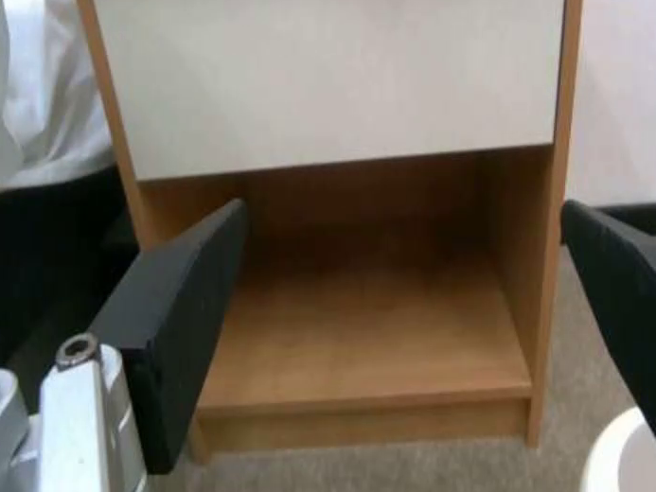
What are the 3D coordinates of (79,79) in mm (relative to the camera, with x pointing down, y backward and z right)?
(-117, -441, -232)

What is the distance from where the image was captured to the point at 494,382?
49.4cm

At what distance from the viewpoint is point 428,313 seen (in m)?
0.59

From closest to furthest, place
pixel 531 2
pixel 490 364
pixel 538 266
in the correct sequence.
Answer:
pixel 531 2 < pixel 538 266 < pixel 490 364

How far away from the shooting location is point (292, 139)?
0.39 m

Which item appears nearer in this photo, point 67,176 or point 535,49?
point 535,49

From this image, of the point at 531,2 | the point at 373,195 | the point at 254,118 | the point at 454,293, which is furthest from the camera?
the point at 373,195

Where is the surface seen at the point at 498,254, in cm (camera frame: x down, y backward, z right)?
(0.8, -60.9, 22.9)

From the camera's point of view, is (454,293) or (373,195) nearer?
(454,293)

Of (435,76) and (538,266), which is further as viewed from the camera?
(538,266)

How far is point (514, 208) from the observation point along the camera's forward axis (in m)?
0.52

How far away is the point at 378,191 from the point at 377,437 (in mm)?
311

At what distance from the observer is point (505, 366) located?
1.665ft

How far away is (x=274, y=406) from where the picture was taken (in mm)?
526

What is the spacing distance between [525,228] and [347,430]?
0.853 feet

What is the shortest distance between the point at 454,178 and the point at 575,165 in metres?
0.20

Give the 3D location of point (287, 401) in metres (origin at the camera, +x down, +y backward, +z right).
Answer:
(0.128, -0.523, -0.044)

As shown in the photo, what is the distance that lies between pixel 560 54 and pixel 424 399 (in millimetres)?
295

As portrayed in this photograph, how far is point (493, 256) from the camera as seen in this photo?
0.64 metres

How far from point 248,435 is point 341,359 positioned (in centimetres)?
12.5

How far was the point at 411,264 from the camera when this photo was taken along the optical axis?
2.190ft

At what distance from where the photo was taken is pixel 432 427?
1.729 ft

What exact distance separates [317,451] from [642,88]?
1.993ft
